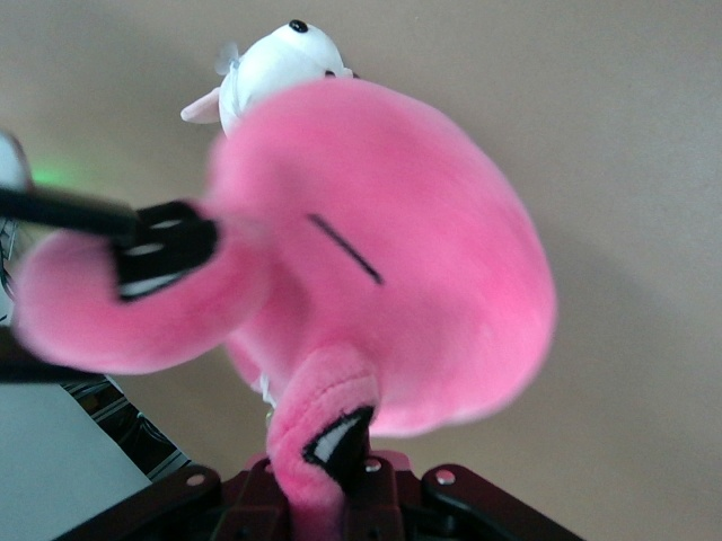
### Report the point-to-point distance between the surface at (x=376, y=445) and the surface at (x=362, y=71). I need it in inches. A rough figure will do.
18 inches

### Depth estimate for the surface at (x=495, y=333), please. I need it in inches. A rough figure will do.
6 inches

### how about the surface at (x=289, y=414), is it farther than 8 inches from the camera
no

### What distance separates the surface at (x=441, y=234) from the camera (inches)? A rough figure will do.
5 inches

### Is the surface at (x=362, y=71) farther from the camera than the surface at (x=376, y=445)?
no

